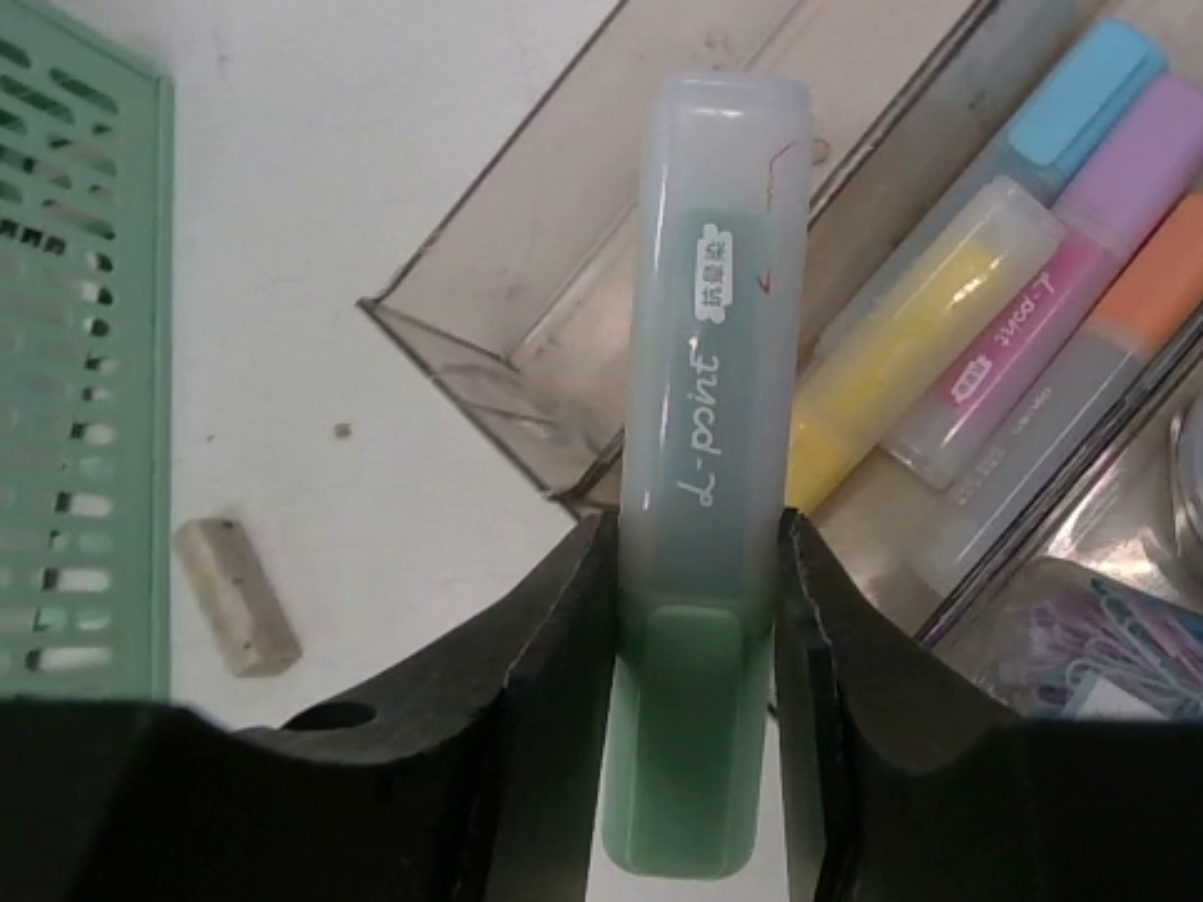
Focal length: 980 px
Check whether the width of the pale green highlighter @ x=703, y=295 is under 5 centimeters. Yes or no?
=> Yes
Next: overall length of the pale green highlighter @ x=703, y=295. Give it in cm.
=> Best guess, 10.9 centimeters.
How far off is the pale green highlighter @ x=703, y=295 from whoever took this picture, in cm?
=> It's about 12.9 centimeters away.
